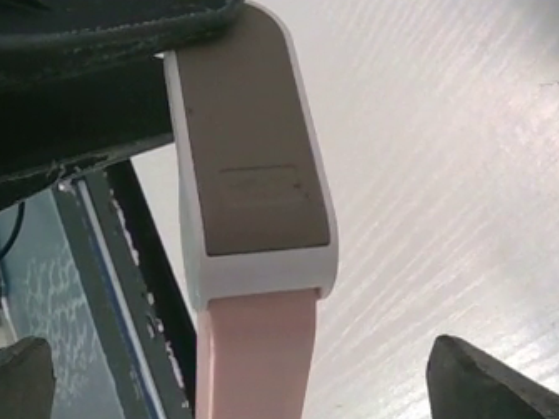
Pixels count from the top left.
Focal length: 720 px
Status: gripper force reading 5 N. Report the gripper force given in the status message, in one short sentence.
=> The gripper force is 5 N.
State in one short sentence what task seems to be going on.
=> A gripper seems to be handling a long, narrow object.
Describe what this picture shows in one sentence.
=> A long object with a brownish-grey top panel, a white rim and a pink section sits by a black part at the upper left, above a pale, shiny surface.
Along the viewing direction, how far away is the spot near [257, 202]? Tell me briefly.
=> Depth: 13.2 centimetres.
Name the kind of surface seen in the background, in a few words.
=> A pale, shiny, streaked surface
